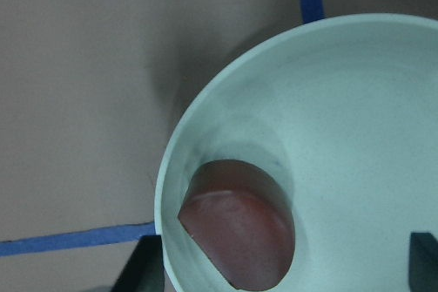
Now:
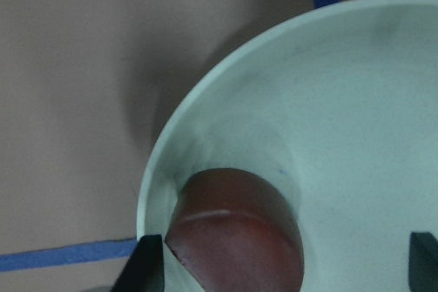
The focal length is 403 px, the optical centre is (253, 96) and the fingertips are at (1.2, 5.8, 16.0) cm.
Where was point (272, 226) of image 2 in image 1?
[267, 205]
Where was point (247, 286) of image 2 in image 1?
[246, 256]
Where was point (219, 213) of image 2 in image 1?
[223, 193]
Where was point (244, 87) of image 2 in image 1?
[245, 90]
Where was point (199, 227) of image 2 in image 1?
[206, 205]
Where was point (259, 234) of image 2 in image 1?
[256, 211]
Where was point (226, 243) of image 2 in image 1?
[229, 218]
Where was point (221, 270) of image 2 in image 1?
[224, 243]
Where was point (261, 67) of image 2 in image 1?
[259, 73]
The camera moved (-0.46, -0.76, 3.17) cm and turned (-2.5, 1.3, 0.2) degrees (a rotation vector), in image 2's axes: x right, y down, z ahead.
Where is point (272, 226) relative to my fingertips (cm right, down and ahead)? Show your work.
In image 1: (267, 205)
Lens distortion: small
With the camera's turn undone = (267, 205) rotated by (2.5, -1.3, -0.2) degrees = (258, 186)
Disparity in y = 186 - 226 = -40 px
Pixels from centre = 186 - 96 = 90 px
Depth = (focal length * move down - pixels from centre * move ahead) / disparity = (403 * (-0.76) - 90 * 3.17) / (-40) = (-306.28 - 285.3) / (-40) = -591.58 / (-40) = 14.8 cm
Right of the camera = (x - centre x) * depth / focal length = (272 - 253) * 14.8 / 403 = 0.7 cm
Down from the camera = (y - centre y) * depth / focal length = (226 - 96) * 14.8 / 403 = 4.8 cm
Offset = (right, down, depth) - fingertips = (0.7, 4.8, 14.8) - (1.2, 5.8, 16.0) = (-0.5, -1.0, -1.2) cm
Is that point where the fingertips would close? maybe
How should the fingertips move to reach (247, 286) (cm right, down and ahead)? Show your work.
In image 1: (246, 256)
Lens distortion: small
With the camera's turn undone = (246, 256) rotated by (2.5, -1.3, -0.2) degrees = (238, 236)
Disparity in y = 236 - 286 = -50 px
Pixels from centre = 236 - 96 = 140 px
Depth = (focal length * move down - pixels from centre * move ahead) / disparity = (403 * (-0.76) - 140 * 3.17) / (-50) = (-306.28 - 443.8) / (-50) = -750.08 / (-50) = 15.0 cm
Right of the camera = (x - centre x) * depth / focal length = (247 - 253) * 15.0 / 403 = -0.2 cm
Down from the camera = (y - centre y) * depth / focal length = (286 - 96) * 15.0 / 403 = 7.1 cm
Offset = (right, down, depth) - fingertips = (-0.2, 7.1, 15.0) - (1.2, 5.8, 16.0) = (-1.4, 1.3, -1.0) cm
Is that point where the fingertips would close? maybe
